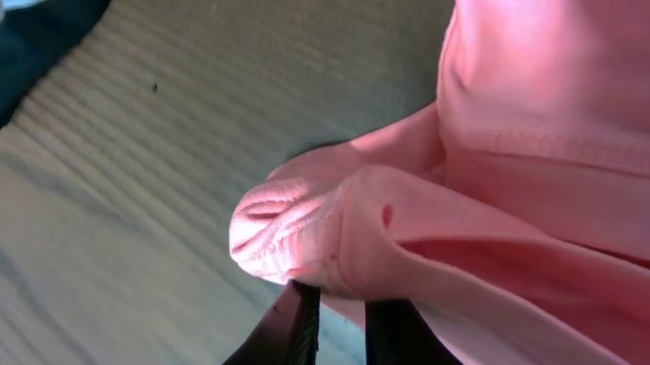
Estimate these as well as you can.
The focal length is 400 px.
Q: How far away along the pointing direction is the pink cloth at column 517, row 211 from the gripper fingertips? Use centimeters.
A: 0.6
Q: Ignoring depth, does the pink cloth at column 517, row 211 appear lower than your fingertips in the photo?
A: no
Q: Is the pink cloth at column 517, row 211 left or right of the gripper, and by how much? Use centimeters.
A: right by 4.4
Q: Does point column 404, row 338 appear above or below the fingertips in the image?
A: below
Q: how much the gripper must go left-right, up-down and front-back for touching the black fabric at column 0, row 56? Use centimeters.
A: left by 11.5; up by 4.1; forward by 6.4
